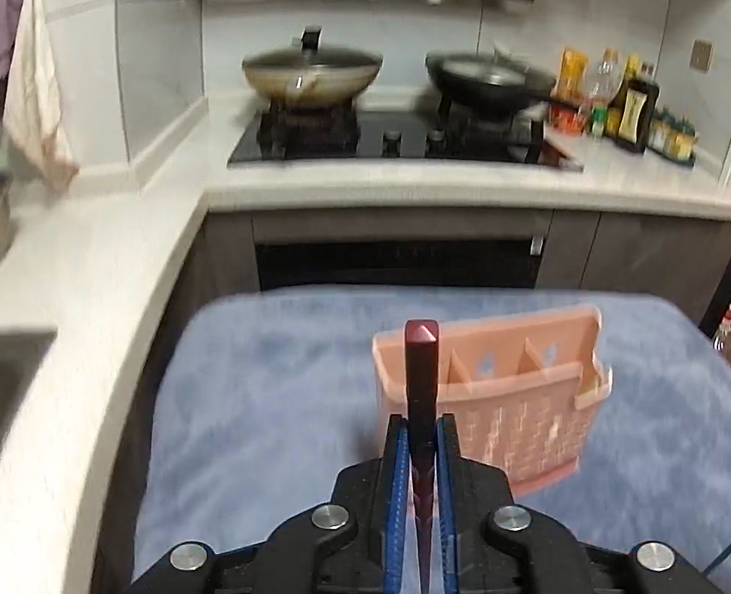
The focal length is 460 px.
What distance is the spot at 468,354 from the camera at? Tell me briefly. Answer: Approximately 35.6 centimetres.
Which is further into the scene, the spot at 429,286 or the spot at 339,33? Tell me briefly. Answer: Looks like the spot at 339,33.
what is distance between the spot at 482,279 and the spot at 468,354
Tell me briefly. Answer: Close to 65.2 centimetres.
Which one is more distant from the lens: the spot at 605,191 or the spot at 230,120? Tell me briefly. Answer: The spot at 230,120.
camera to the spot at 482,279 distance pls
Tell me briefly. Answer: Estimated at 97.9 centimetres.
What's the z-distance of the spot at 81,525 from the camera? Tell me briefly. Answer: Close to 29.4 centimetres.
